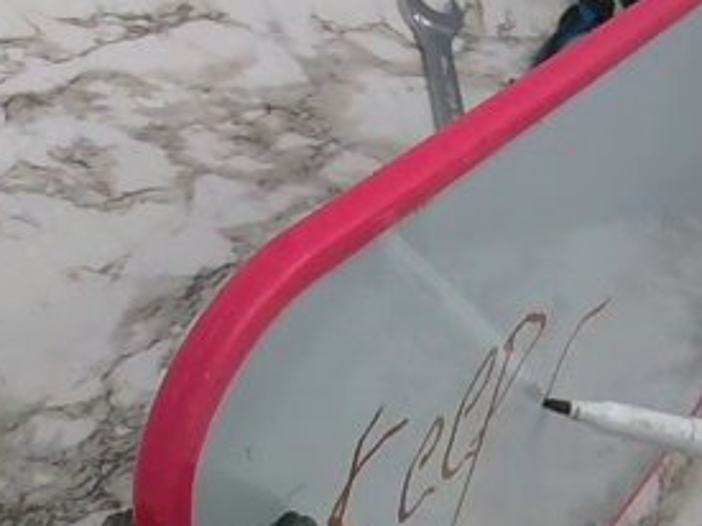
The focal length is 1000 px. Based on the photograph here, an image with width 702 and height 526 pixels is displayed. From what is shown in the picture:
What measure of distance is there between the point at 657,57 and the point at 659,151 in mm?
36

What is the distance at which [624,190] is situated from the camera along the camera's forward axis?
21.8 cm

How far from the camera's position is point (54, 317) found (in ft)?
1.39

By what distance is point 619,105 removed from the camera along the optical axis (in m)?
0.19

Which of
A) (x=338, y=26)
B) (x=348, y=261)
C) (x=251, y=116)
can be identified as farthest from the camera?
(x=338, y=26)

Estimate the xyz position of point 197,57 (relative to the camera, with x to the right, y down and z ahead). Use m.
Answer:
(-0.084, -0.110, 0.559)

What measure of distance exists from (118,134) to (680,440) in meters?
0.34

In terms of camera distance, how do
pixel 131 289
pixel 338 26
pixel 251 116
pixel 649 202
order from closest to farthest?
1. pixel 649 202
2. pixel 131 289
3. pixel 251 116
4. pixel 338 26

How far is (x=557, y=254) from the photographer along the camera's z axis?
0.20 meters

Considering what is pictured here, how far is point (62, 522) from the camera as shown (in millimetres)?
374

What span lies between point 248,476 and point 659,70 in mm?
120

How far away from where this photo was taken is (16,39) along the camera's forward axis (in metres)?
0.50

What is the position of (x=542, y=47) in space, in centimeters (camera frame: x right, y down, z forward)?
(12.9, -14.5, 72.9)

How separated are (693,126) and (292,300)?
15.1 centimetres

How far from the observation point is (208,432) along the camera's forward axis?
0.11 metres

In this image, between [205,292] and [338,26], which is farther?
[338,26]

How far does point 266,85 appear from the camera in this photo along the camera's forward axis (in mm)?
572

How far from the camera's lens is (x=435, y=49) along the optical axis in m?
0.67

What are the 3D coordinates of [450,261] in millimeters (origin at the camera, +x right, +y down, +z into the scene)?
(15, 0, 156)

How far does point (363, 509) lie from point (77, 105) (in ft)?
1.23

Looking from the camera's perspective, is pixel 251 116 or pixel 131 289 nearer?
pixel 131 289

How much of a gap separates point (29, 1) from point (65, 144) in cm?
9.3
